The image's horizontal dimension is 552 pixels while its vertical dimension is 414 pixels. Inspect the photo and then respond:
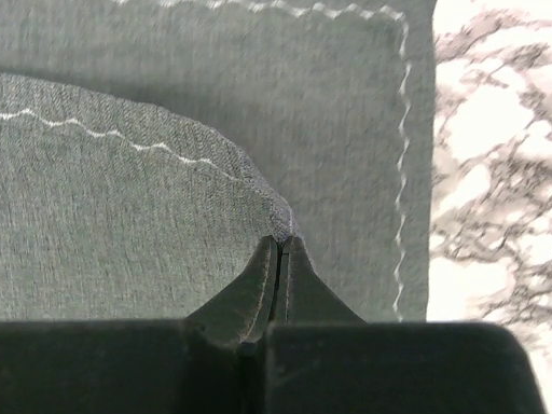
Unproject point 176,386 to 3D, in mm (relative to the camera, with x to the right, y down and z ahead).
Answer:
(-9, 16, 38)

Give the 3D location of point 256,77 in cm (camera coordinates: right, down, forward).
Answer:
(-1.1, -7.0, 22.7)

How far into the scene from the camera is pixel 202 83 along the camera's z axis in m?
0.23

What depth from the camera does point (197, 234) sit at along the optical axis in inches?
8.97

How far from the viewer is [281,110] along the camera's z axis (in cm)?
23.3

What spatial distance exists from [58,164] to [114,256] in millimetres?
55

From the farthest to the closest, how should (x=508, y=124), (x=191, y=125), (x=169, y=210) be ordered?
(x=508, y=124), (x=169, y=210), (x=191, y=125)

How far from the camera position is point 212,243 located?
0.750 feet

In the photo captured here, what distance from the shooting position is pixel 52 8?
0.21 m

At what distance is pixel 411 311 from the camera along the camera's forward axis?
0.27 meters

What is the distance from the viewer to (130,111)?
0.664ft

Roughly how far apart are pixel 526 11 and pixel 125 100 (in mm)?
236

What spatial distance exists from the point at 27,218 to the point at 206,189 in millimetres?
94

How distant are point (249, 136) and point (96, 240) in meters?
0.10

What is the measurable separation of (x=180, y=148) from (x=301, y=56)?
8.3 cm

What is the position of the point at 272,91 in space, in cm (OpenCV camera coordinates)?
(-0.2, -6.3, 23.0)

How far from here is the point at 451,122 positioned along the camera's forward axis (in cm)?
24.9

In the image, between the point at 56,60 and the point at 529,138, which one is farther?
the point at 529,138

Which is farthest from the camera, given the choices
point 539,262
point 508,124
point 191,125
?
point 539,262

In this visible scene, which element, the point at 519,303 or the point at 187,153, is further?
the point at 519,303

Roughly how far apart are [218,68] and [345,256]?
0.13 m

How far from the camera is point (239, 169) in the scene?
0.21 m

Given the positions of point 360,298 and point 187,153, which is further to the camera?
point 360,298
